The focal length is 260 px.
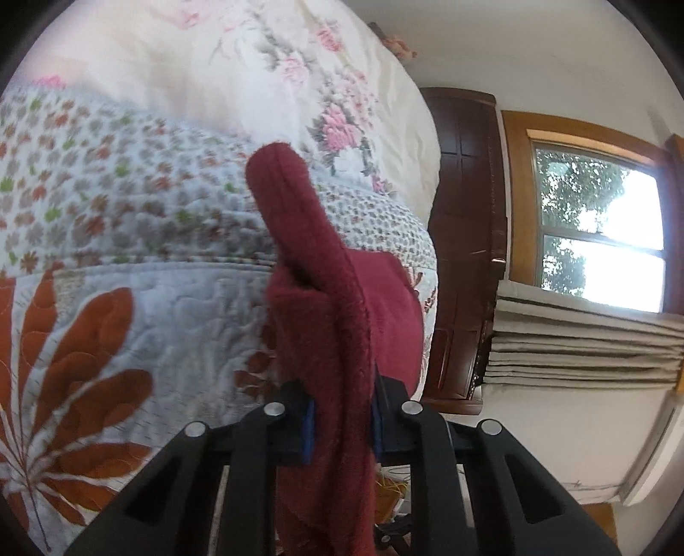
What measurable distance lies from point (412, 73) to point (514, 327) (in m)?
1.60

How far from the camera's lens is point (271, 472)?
0.06 meters

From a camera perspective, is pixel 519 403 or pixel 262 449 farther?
pixel 519 403

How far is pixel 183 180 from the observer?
0.16 meters

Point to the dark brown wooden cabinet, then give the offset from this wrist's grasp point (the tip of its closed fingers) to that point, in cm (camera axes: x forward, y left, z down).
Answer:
(462, 240), offset (101.2, -57.2, -28.1)

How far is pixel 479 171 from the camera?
107.9cm

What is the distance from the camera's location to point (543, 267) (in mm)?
1115

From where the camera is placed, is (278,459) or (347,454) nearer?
(278,459)

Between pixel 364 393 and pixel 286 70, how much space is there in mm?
585

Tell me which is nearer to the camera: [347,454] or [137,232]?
[347,454]

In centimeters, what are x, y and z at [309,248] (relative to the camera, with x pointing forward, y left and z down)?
(9.6, 1.2, -1.6)

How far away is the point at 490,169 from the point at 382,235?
1033 millimetres

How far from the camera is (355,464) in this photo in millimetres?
84

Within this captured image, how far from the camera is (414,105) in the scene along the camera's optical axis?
0.79m

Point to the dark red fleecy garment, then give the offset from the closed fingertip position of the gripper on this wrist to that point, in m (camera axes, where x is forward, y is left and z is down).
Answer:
[338, 308], offset (-0.040, 0.001, -0.029)

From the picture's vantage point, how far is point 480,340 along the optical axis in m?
1.16

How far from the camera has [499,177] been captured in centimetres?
106.0

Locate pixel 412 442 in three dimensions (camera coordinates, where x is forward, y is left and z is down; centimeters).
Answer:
(6.6, -2.1, 4.4)

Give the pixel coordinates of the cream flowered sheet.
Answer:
(299, 64)

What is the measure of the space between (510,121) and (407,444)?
64.66 inches
